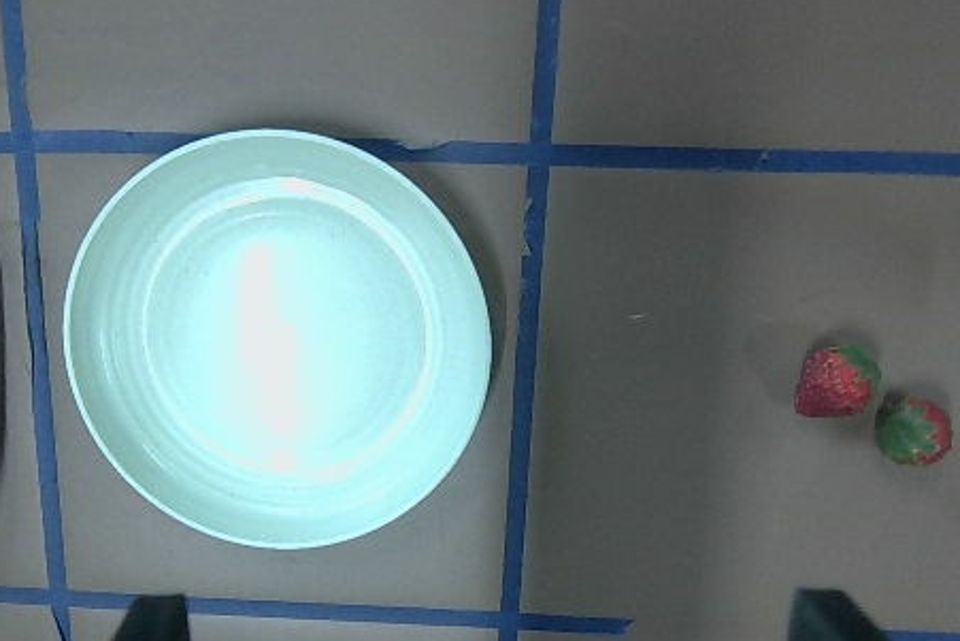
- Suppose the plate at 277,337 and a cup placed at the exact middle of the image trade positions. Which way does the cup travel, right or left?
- left
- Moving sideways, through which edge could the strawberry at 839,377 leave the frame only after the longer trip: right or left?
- left
